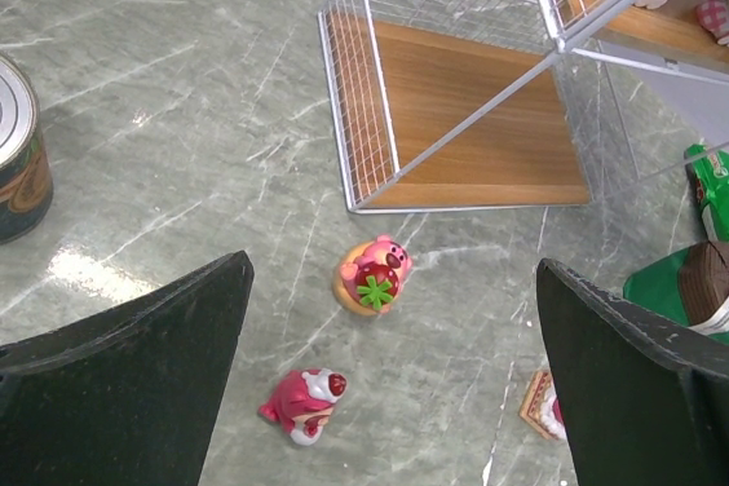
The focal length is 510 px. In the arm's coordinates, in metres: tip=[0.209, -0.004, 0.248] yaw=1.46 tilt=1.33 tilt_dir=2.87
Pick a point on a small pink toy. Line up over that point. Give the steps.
Small pink toy: at (303, 401)
Spot straight below the gripper: (212, 350)
Offset right in the picture ≈ 0.047 m
Offset up in the picture ≈ -0.032 m
Picture right, in the arm's axes = (cos(yaw), sin(yaw)) = (cos(1.46), sin(1.46)) = (0.111, 0.994)
Picture up, in the arm's axes = (-sin(yaw), cos(yaw)) = (-0.994, 0.111)
Move = offset right × picture right + offset up × picture up = 0.047 × (0.111, 0.994) + (-0.032) × (-0.994, 0.111) = (0.037, 0.043) m
Target = tip + move = (0.209, -0.004) + (0.037, 0.043) = (0.246, 0.039) m
Distance to move = √(0.037² + 0.043²) = 0.057 m
Lined up before the move (within 0.02 m)? 0.057 ≥ 0.02, so no
